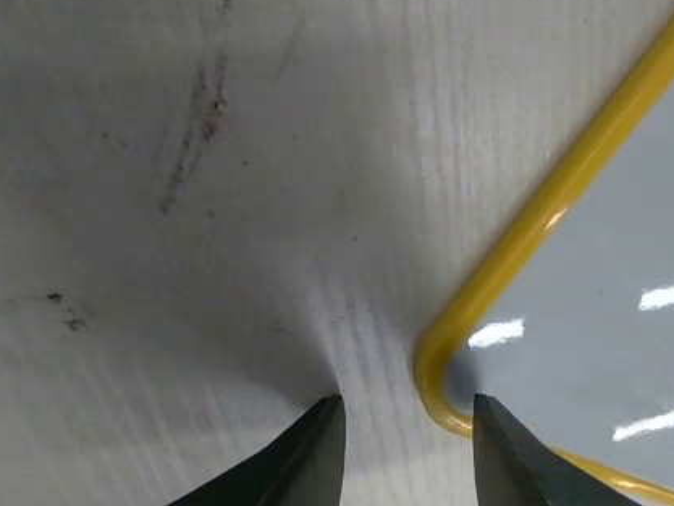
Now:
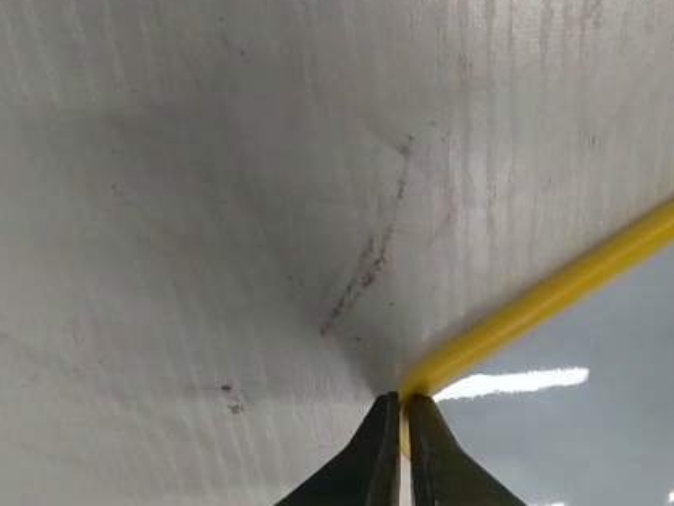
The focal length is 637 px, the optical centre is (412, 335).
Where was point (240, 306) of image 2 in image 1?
[46, 180]
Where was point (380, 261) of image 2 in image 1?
[219, 102]
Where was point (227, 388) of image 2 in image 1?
[56, 297]
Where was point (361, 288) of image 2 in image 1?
[201, 143]
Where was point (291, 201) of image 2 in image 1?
[81, 20]
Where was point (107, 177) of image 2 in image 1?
out of view
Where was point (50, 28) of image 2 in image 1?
out of view
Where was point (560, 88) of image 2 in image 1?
out of view
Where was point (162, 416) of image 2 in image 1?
out of view
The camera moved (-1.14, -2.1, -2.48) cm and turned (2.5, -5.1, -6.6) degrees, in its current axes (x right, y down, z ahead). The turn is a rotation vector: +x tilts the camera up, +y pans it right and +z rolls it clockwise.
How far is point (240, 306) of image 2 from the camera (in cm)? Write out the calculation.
Same point in image 1: (46, 180)
Lens distortion: small
With the camera's turn undone = (46, 180) rotated by (-2.5, 5.1, 6.6) degrees = (138, 180)
Parallax in y = 180 - 306 = -126 px
Pixels from centre = 180 - 335 = -155 px
Depth = (focal length * move down - pixels from centre * move ahead) / parallax = (637 * (-2.1) - (-155) * (-2.48)) / (-126) = (-1337.7 - 384.4) / (-126) = -1722.1 / (-126) = 13.7 cm
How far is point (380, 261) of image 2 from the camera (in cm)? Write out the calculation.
Same point in image 1: (219, 102)
Lens distortion: small
With the camera's turn undone = (219, 102) rotated by (-2.5, 5.1, 6.6) degrees = (307, 121)
Parallax in y = 121 - 261 = -140 px
Pixels from centre = 121 - 335 = -214 px
Depth = (focal length * move down - pixels from centre * move ahead) / parallax = (637 * (-2.1) - (-214) * (-2.48)) / (-140) = (-1337.7 - 530.72) / (-140) = -1868.42 / (-140) = 13.3 cm
